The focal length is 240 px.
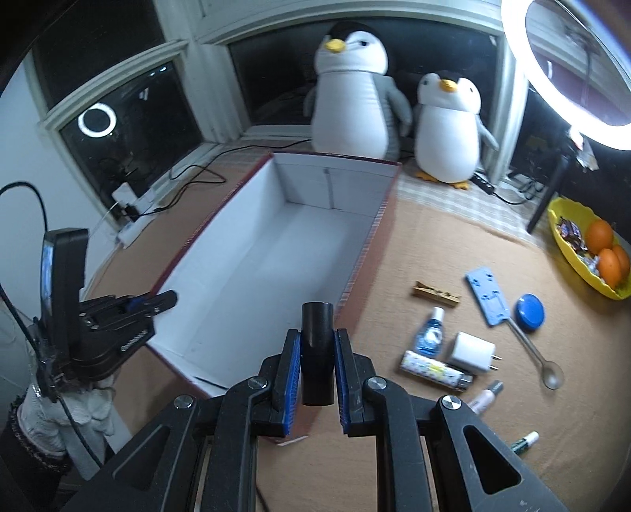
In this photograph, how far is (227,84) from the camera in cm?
48.9

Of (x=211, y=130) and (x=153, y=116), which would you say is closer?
(x=153, y=116)

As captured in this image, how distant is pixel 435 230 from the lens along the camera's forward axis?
328 mm

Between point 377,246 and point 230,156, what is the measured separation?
52.5 cm

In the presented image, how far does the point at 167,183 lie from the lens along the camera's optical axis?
0.531 metres

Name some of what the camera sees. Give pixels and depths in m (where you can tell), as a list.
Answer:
- wooden clothespin (436, 294): 0.262 m
- white charger (471, 351): 0.205 m
- blue flat stand (487, 295): 0.250 m
- lighter (434, 370): 0.215 m
- spoon (552, 376)
- box (276, 252): 0.343 m

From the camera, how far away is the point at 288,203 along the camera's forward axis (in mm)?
403

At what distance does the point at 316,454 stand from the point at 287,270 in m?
0.228

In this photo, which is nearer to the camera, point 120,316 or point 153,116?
point 120,316

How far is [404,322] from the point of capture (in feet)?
0.856

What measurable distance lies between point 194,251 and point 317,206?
21.2 centimetres

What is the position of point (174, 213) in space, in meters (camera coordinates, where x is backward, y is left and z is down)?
(-0.461, 0.314, -0.134)

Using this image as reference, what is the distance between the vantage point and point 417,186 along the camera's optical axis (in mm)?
393

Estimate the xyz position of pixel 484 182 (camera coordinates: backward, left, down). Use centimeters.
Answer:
(-36.6, -32.4, -17.7)

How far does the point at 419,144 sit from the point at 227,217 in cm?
33.9

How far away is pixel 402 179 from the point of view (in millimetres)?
410

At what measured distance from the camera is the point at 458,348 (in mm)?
211

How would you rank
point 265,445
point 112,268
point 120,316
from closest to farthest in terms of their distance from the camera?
point 120,316 < point 265,445 < point 112,268
